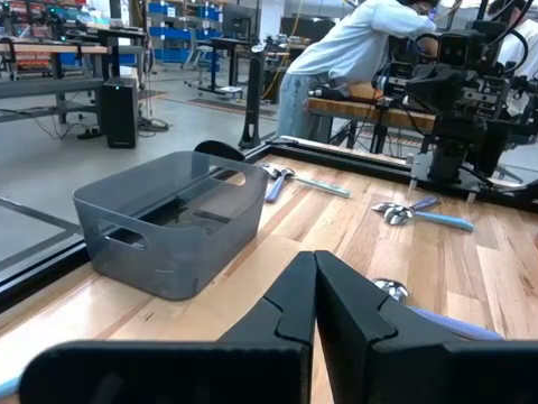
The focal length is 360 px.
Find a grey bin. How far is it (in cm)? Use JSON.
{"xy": [170, 213], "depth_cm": 48.7}
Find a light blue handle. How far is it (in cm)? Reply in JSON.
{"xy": [442, 219], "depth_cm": 56.9}
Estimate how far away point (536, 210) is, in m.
0.656
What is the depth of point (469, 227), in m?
0.557
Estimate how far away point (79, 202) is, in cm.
32.9
